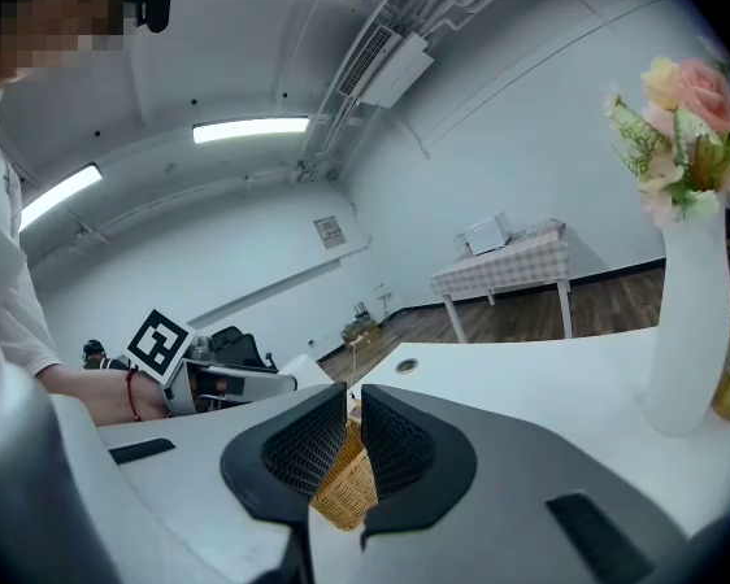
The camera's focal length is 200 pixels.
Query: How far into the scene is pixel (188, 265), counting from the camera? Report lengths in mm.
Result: about 2073 millimetres
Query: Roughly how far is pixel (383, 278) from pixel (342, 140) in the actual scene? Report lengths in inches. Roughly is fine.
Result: about 103 inches
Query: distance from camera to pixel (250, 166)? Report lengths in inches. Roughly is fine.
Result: about 89 inches
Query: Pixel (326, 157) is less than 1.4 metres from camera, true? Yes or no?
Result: no
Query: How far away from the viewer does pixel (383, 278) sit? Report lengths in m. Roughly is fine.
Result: about 3.76 metres
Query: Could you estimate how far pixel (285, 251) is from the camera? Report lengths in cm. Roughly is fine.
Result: about 282 centimetres
